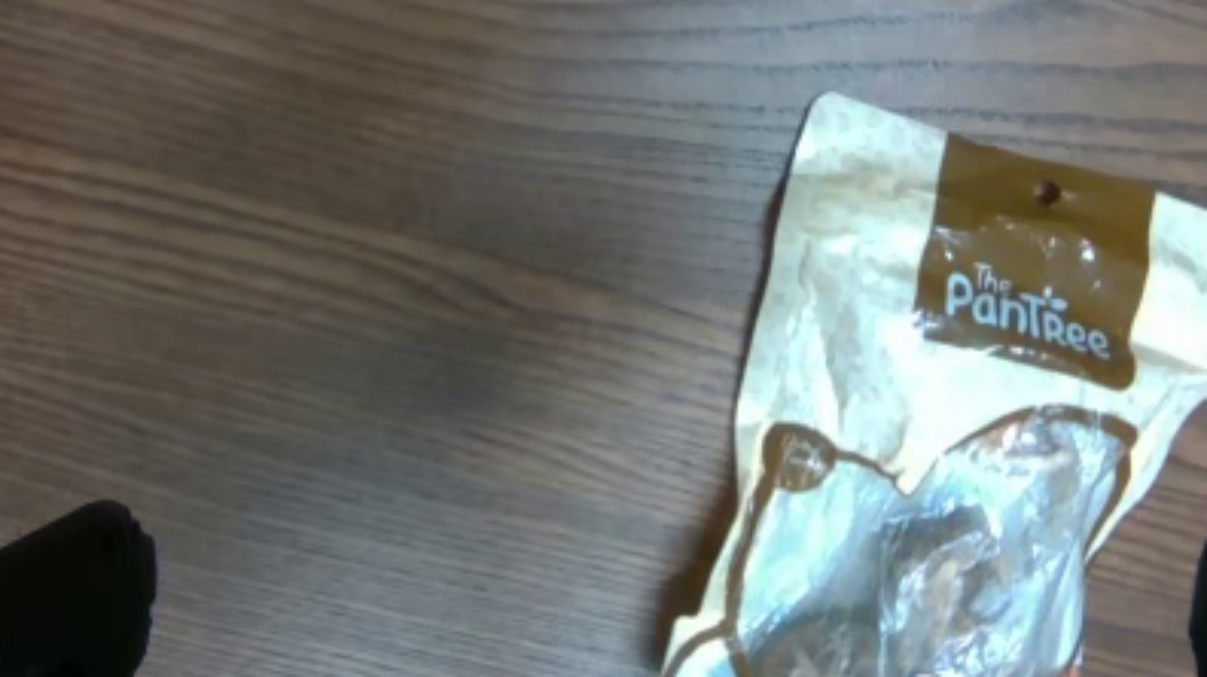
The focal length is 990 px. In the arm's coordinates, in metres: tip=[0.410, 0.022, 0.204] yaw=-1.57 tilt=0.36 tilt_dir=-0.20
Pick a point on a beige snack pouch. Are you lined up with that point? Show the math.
Beige snack pouch: at (1010, 309)
Going straight down, the gripper lands at: (604, 250)
Offset right in the picture ≈ 0.118 m
Offset up in the picture ≈ -0.014 m
Picture right, in the arm's axes = (cos(yaw), sin(yaw)) = (cos(-1.57), sin(-1.57)) = (0.001, -1.000)
Picture up, in the arm's axes = (-sin(yaw), cos(yaw)) = (1.000, 0.001)
Move = offset right × picture right + offset up × picture up = 0.118 × (0.001, -1.000) + (-0.014) × (1.000, 0.001) = (-0.014, -0.118) m
Goal = tip + move = (0.410, 0.022) + (-0.014, -0.118) = (0.396, -0.096) m
Length of the move = √((-0.014)² + (-0.118)²) = 0.119 m
Lined up (within 0.02 m)? 0.119 ≥ 0.02, so no
